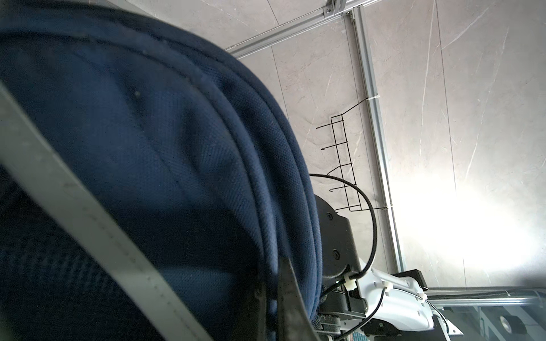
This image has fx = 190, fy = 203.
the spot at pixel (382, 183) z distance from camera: 27.4 inches
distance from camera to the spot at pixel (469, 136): 24.3 inches
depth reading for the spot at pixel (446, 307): 28.8 inches
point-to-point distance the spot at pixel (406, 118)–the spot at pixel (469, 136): 7.7 inches
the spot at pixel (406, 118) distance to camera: 25.4 inches
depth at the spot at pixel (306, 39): 26.3 inches
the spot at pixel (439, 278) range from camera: 28.6 inches
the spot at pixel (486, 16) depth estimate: 21.6 inches
